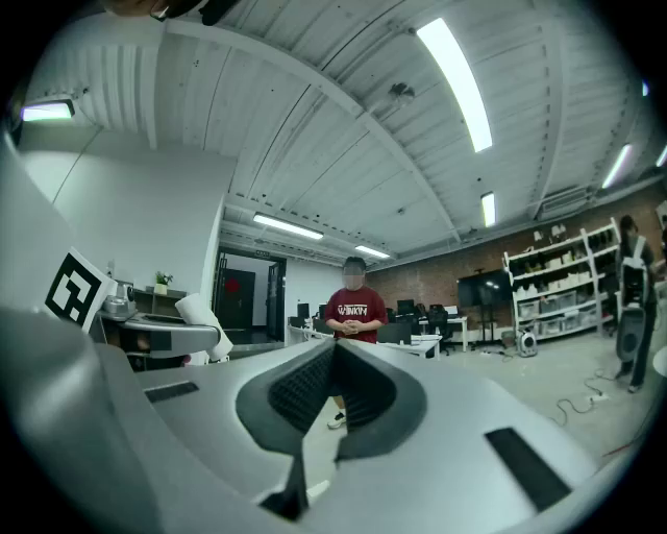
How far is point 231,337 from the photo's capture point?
326.7 centimetres

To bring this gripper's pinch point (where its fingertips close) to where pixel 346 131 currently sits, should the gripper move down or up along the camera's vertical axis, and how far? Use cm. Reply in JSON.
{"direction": "up", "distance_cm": 137.2}

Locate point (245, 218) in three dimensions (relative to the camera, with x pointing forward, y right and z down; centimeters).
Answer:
(254.3, -162.4, -83.2)

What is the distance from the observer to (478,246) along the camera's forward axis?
2.96m

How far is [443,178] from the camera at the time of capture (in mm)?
1761

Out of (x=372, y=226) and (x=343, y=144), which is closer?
(x=343, y=144)

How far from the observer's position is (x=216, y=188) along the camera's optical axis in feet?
4.17

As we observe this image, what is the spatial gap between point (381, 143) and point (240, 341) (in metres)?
4.43

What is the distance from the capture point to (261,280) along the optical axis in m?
4.29

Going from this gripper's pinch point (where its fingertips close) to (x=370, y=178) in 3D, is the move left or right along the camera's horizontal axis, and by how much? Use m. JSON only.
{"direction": "right", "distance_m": 0.464}

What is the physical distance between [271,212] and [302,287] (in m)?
2.31

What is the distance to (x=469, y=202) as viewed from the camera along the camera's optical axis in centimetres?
212.8

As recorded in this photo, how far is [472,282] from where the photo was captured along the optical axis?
2.84 meters

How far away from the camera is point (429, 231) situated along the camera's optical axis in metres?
3.15

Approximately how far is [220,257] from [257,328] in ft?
7.14

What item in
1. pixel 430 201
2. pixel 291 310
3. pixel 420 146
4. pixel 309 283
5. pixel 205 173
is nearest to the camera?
pixel 205 173

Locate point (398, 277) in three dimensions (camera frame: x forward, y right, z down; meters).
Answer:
(4.330, 1.801, 0.378)

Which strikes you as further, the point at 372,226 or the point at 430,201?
the point at 372,226

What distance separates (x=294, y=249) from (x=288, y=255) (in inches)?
9.48

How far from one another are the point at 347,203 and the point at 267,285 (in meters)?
3.29

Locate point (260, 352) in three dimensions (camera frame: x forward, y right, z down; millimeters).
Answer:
(3062, -1696, 1953)

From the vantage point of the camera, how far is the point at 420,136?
1252mm

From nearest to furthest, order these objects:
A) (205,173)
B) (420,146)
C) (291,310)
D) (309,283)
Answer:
(205,173), (420,146), (291,310), (309,283)

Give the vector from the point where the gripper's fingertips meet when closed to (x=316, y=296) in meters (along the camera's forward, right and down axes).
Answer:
(4.223, -0.540, 0.842)

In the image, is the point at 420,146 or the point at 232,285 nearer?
the point at 420,146

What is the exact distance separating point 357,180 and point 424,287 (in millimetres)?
3223

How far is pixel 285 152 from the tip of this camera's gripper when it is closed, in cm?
197.8
